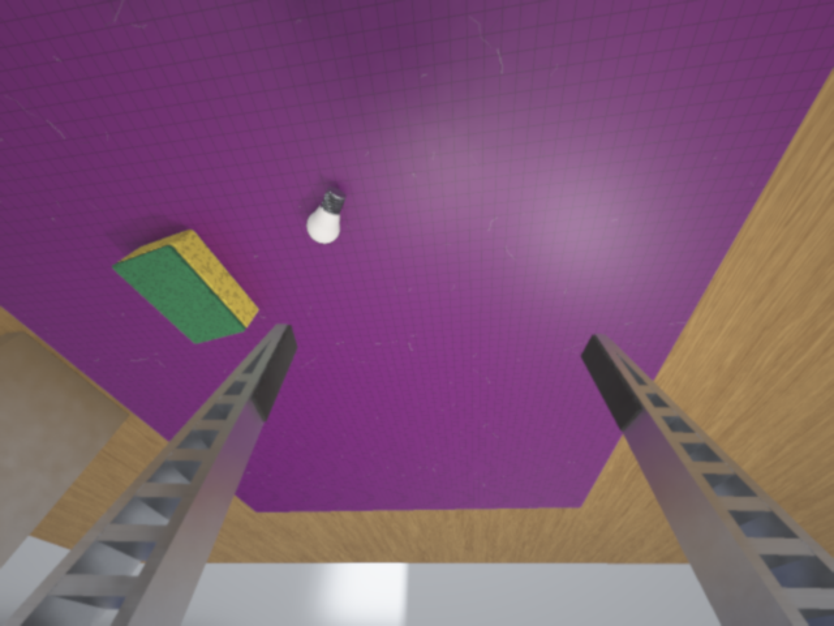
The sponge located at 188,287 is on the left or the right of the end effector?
left

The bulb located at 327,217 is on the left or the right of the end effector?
left

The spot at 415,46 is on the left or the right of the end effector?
left

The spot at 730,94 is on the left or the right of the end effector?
right

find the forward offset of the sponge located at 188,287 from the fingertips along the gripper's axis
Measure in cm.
16.5

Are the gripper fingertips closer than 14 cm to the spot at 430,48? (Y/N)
N

